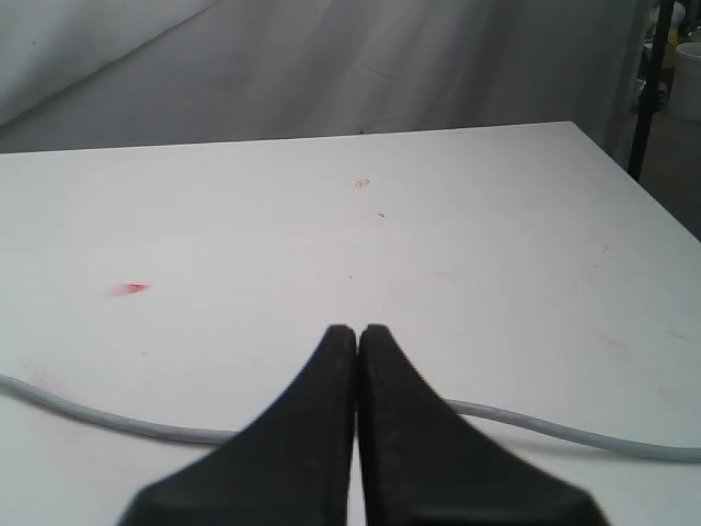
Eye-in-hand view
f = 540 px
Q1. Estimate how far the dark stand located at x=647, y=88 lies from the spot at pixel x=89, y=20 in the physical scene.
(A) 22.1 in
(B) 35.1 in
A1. (B)

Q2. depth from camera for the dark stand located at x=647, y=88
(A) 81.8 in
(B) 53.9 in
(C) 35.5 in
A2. (C)

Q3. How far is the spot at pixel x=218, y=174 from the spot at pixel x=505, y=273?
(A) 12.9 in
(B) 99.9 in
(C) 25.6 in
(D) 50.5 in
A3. (A)

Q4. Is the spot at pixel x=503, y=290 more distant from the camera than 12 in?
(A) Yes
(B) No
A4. (A)

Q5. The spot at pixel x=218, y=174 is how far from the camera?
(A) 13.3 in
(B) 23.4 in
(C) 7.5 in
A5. (B)

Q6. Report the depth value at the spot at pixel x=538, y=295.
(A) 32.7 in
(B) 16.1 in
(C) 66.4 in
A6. (B)

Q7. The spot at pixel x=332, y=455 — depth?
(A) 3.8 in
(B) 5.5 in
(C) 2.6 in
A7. (C)

